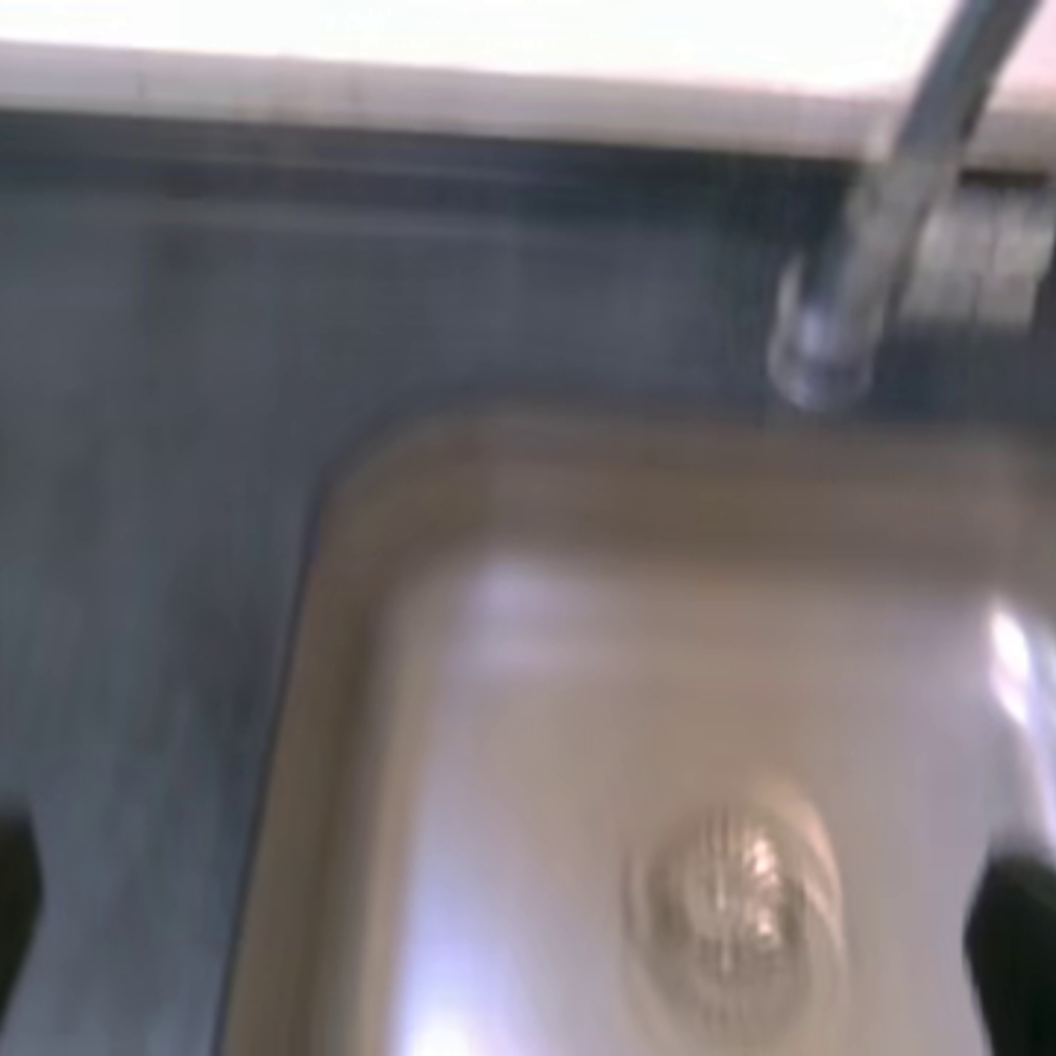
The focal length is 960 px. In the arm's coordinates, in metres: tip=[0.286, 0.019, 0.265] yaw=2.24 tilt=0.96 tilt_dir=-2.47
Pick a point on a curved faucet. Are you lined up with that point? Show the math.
Curved faucet: pixel (904, 192)
Where the gripper would land if it went straight down: (499, 963)
Offset right in the picture ≈ 0.143 m
Offset up in the picture ≈ 0.259 m
Picture right, in the arm's axes = (cos(yaw), sin(yaw)) = (cos(2.24), sin(2.24)) = (-0.620, 0.784)
Picture up, in the arm's axes = (-sin(yaw), cos(yaw)) = (-0.784, -0.620)
Move = offset right × picture right + offset up × picture up = 0.143 × (-0.620, 0.784) + 0.259 × (-0.784, -0.620) = (-0.292, -0.048) m
Target = tip + move = (0.286, 0.019) + (-0.292, -0.048) = (-0.006, -0.029) m
Length of the move = √((-0.292)² + (-0.048)²) = 0.296 m
Lined up (within 0.02 m)? 0.296 ≥ 0.02, so no
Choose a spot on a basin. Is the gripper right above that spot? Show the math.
Basin: pixel (453, 767)
Where the gripper would land if it went straight down: (499, 963)
Offset right in the picture ≈ -0.019 m
Offset up in the picture ≈ 0.068 m
Picture right, in the arm's axes = (cos(yaw), sin(yaw)) = (cos(2.24), sin(2.24)) = (-0.620, 0.784)
Picture up, in the arm's axes = (-sin(yaw), cos(yaw)) = (-0.784, -0.620)
Move = offset right × picture right + offset up × picture up = -0.019 × (-0.620, 0.784) + 0.068 × (-0.784, -0.620) = (-0.042, -0.057) m
Target = tip + move = (0.286, 0.019) + (-0.042, -0.057) = (0.244, -0.038) m
Length of the move = √((-0.042)² + (-0.057)²) = 0.071 m
Lined up (within 0.02 m)? 0.071 ≥ 0.02, so no
